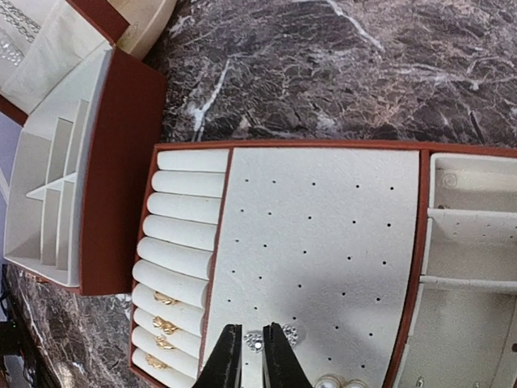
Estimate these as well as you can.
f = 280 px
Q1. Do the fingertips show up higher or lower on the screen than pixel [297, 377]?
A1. Higher.

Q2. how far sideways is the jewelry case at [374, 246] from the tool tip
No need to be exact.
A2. Right 5 cm.

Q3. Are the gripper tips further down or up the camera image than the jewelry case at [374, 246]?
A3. Down.

